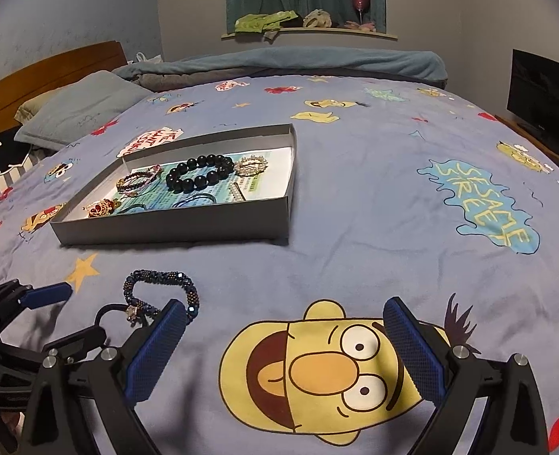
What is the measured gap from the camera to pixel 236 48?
186.3 centimetres

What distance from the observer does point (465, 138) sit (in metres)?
0.351

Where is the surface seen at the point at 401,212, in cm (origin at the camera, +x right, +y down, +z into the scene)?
(11.1, -1.4, 20.6)

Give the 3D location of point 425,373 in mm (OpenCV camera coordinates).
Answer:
(50, 49, 62)

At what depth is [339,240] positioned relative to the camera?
0.184 metres

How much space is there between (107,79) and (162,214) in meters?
1.353

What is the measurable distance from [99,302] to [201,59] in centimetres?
135.1

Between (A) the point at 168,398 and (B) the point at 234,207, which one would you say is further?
(B) the point at 234,207

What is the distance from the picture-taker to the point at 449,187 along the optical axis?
22.7cm

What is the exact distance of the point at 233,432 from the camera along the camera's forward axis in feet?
0.322

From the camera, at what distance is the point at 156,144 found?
454mm

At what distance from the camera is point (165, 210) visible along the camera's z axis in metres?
0.175

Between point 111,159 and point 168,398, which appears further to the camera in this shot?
point 111,159

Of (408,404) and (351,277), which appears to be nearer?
(408,404)

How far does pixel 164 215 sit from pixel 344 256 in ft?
0.460

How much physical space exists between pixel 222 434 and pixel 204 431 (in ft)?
0.036

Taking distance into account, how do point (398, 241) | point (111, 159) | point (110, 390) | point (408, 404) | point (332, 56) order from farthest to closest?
1. point (332, 56)
2. point (111, 159)
3. point (398, 241)
4. point (408, 404)
5. point (110, 390)

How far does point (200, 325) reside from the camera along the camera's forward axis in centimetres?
14.3

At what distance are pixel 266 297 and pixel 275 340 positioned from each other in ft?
0.098

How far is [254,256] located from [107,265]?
0.482ft

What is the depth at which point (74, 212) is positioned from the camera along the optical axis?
250 mm

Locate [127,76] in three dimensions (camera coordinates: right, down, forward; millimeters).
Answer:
(-919, -916, 1059)

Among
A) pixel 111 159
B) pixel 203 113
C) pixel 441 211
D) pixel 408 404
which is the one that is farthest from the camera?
pixel 203 113
